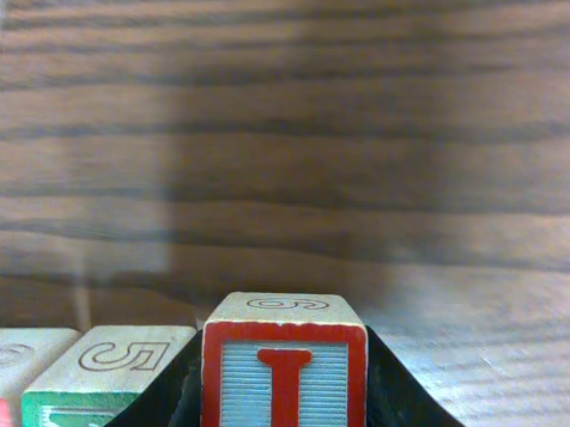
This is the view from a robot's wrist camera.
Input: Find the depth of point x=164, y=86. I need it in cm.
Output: Roughly 9.6 cm
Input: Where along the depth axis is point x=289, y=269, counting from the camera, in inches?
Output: Roughly 4.1 in
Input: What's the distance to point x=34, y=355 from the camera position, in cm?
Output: Roughly 9.2 cm
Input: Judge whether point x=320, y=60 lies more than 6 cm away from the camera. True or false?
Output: True
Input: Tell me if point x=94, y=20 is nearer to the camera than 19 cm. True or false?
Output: True
